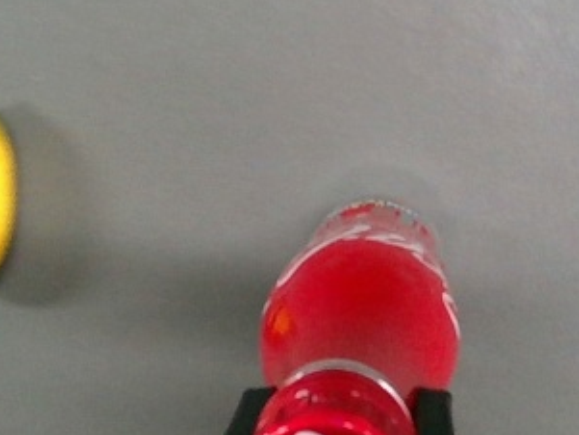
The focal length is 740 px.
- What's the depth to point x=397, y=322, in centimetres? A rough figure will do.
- 15cm
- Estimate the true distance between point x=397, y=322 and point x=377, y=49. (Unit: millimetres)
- 186mm
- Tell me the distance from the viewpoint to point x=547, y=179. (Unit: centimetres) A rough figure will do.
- 31cm
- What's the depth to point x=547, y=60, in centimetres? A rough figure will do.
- 30cm
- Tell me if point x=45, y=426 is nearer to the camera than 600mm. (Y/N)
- Y
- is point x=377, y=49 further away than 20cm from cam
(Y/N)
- Y
